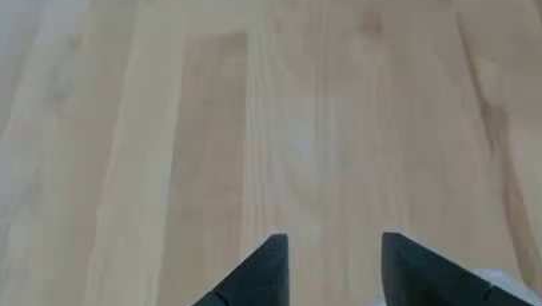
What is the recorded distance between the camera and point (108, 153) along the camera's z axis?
0.298 meters

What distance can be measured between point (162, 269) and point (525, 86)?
9.18 inches

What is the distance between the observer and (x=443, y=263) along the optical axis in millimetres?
83

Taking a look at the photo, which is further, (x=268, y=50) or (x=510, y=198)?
(x=268, y=50)

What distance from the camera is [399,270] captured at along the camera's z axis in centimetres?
8.8

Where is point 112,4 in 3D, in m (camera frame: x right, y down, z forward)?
(-0.133, -0.124, 0.375)

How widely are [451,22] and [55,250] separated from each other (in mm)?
291

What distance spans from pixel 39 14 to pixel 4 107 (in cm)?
9.9

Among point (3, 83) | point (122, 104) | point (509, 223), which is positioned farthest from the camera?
point (3, 83)

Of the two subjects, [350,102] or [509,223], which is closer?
[509,223]

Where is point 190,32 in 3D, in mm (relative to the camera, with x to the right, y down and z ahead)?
(-61, -91, 335)

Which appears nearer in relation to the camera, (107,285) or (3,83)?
(107,285)

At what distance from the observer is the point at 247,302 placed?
0.228ft

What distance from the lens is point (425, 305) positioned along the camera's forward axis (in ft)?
0.250

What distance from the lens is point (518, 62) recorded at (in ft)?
0.825

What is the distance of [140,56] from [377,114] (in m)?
0.186

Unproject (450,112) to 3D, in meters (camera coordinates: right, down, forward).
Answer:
(0.104, -0.023, 0.247)

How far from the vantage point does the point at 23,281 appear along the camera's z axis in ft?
0.876

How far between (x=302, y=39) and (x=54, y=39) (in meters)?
0.216

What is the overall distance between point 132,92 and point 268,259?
26.0cm

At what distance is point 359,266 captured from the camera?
0.716ft

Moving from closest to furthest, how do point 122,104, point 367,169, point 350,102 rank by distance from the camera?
point 367,169 → point 350,102 → point 122,104

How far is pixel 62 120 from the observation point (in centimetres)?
32.5
